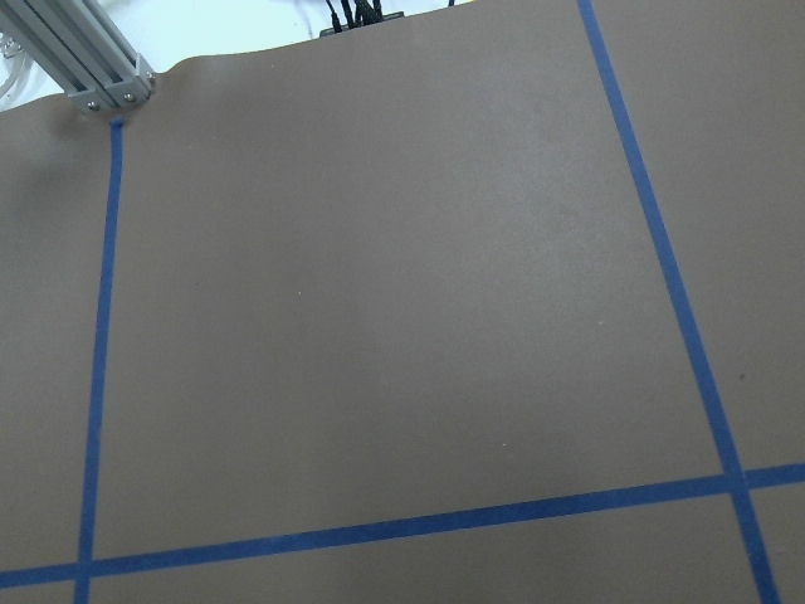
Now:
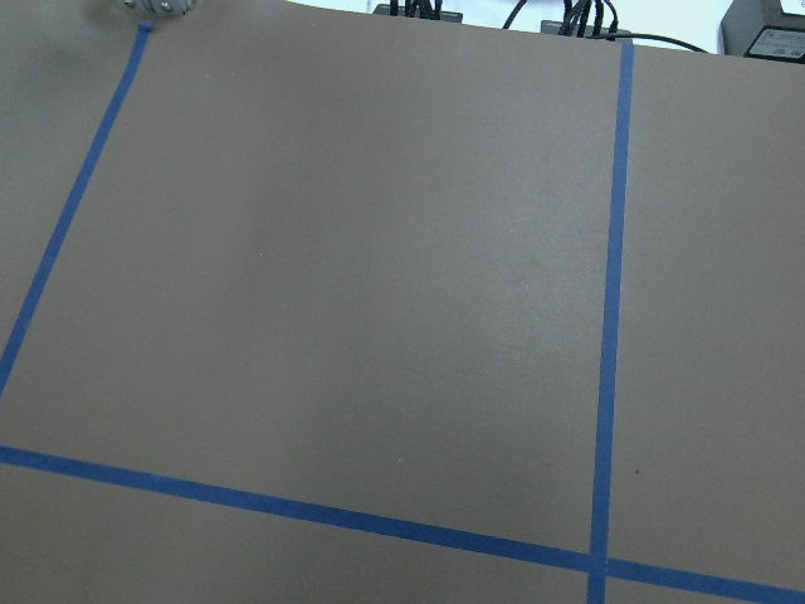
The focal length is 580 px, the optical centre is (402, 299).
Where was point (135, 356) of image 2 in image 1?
[212, 430]
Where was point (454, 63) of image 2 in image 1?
[417, 53]
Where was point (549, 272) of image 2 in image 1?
[581, 215]
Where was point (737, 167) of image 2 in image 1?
[728, 53]
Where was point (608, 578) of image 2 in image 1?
[751, 491]
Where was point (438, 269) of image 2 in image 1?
[473, 249]
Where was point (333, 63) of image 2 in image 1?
[303, 93]
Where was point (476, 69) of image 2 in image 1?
[440, 51]
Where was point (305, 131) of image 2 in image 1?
[298, 165]
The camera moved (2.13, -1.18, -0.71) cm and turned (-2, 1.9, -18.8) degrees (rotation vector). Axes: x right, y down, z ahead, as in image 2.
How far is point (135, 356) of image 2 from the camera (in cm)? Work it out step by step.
In image 1: (212, 430)
Lens distortion: small
Without the rotation = (212, 430) rotated by (2, -1.9, 18.8) degrees = (163, 339)
Shift in x = 163 - 135 = 28 px
Pixels from centre = 163 - 402 = -239 px
Depth = (focal length · move right - pixels from centre · move ahead) / shift = (580 · 2.13 - (-239) · (-0.71)) / 28 = (1235.4 - 169.69) / 28 = 1065.71 / 28 = 38.1 cm
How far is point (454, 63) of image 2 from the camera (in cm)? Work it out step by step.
In image 1: (417, 53)
Lens distortion: small
Without the rotation = (417, 53) rotated by (2, -1.9, 18.8) degrees = (481, 45)
Shift in x = 481 - 454 = 27 px
Pixels from centre = 481 - 402 = 79 px
Depth = (focal length · move right - pixels from centre · move ahead) / shift = (580 · 2.13 - 79 · (-0.71)) / 27 = (1235.4 - (-56.09)) / 27 = 1291.49 / 27 = 47.8 cm
